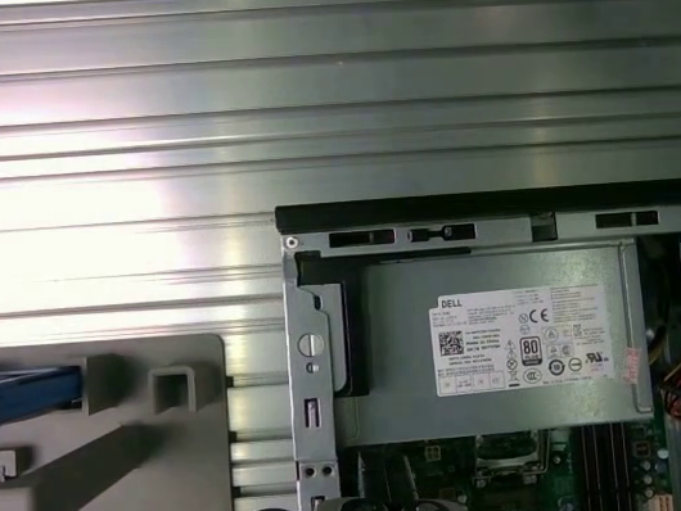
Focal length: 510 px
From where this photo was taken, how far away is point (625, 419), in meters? 0.210 meters
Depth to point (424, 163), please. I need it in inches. 15.2 inches
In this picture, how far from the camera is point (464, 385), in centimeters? 21.2 centimeters
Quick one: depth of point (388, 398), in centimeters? 21.1 centimeters
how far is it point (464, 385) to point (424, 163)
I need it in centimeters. 21.3 centimeters
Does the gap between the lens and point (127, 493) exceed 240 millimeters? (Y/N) Y
